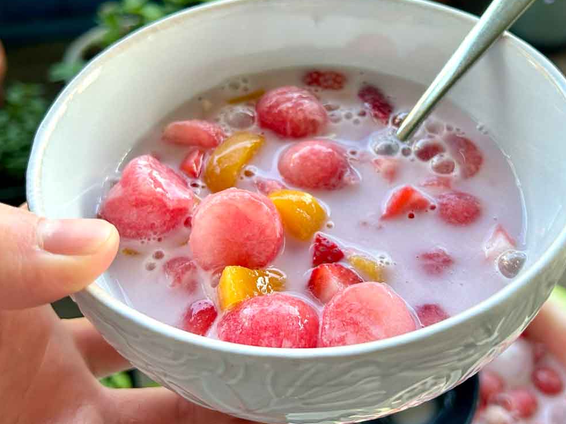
The distance from pixel (84, 126) to the yellow mango cube located at (247, 283) is seven centimetres.
The yellow mango cube located at (247, 283) lies at roughly thirty-one centimetres from the camera.
A straight line from pixel (531, 75) to pixel (64, 116) would be thirteen centimetres long.
The distance from the camera to pixel (250, 119) comes out to thirty-seven centimetres.
Along the camera's viewing axis, pixel (84, 126) is thirty-three centimetres out.
